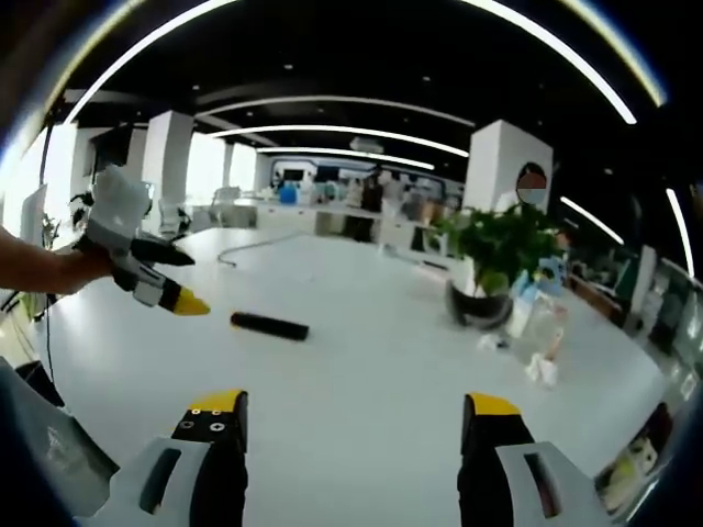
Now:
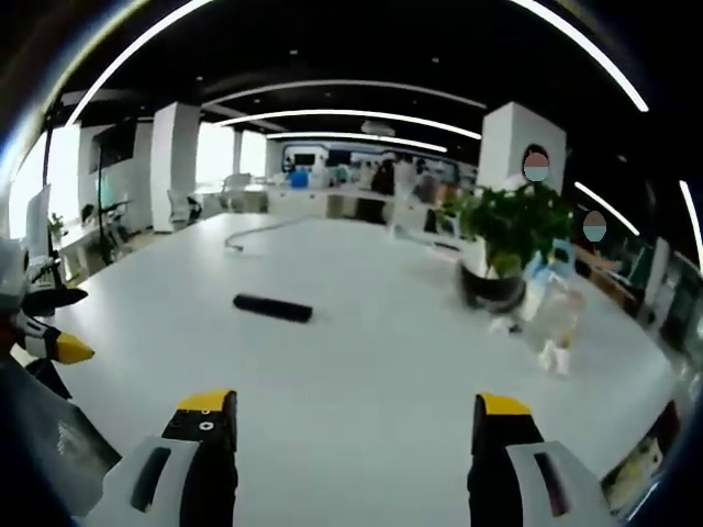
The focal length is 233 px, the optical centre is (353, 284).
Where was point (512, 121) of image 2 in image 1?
[499, 138]
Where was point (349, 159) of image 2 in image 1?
[338, 176]
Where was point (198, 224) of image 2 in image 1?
[188, 237]
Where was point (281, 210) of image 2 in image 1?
[270, 225]
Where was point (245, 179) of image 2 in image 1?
[234, 193]
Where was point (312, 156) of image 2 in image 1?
[301, 172]
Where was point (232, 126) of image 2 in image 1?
[223, 138]
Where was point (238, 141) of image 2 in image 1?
[229, 153]
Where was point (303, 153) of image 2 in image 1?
[292, 168]
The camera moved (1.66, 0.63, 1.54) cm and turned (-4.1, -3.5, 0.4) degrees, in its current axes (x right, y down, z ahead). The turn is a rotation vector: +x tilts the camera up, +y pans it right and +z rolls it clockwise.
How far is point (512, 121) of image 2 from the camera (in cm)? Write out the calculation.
Match in image 1: (499, 138)
Lens distortion: too large to triangulate
Depth ≈ 184.0 cm
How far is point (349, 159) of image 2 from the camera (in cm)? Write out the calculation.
Match in image 1: (338, 176)
Lens distortion: too large to triangulate
Depth ≈ 518.0 cm
